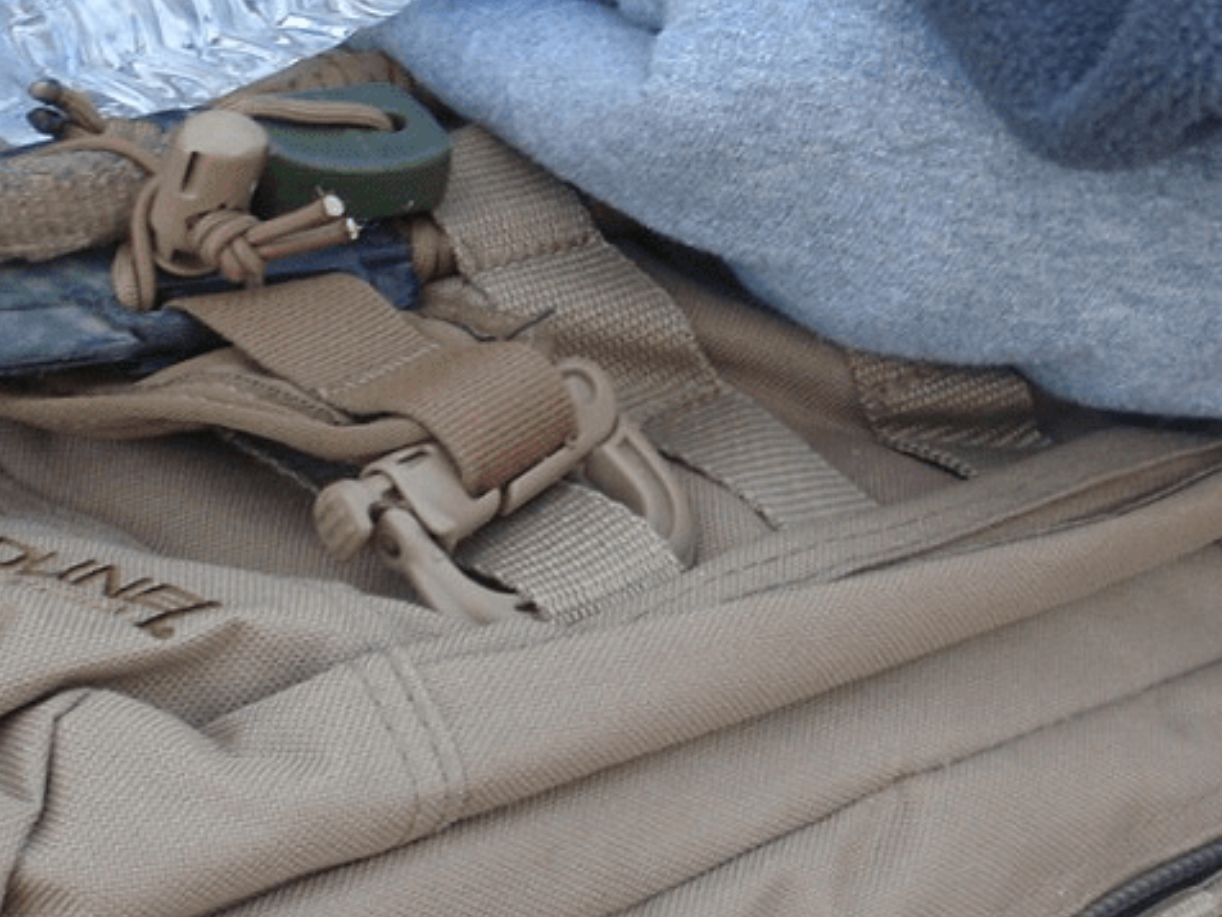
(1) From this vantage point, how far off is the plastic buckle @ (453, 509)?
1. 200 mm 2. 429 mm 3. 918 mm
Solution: 2
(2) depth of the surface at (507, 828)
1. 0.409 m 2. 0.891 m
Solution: 1
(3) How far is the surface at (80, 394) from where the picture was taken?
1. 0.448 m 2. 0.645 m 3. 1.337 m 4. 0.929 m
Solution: 1
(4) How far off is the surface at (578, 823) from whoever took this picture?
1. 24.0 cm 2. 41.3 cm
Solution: 2
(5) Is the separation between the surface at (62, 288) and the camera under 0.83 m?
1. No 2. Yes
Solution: 2
